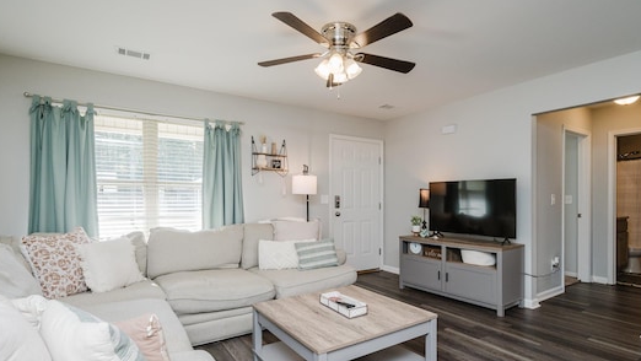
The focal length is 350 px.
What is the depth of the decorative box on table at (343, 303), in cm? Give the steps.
Opposite edges: (319, 295), (366, 314)
Actual size ~ 33.0 cm
Size in the image = sqrt((366 - 319)**2 + (314 - 295)**2) = 51 px
Depth = focal length * actual size / size in the image = 350 * 33.0 / 51 = 226.5 cm
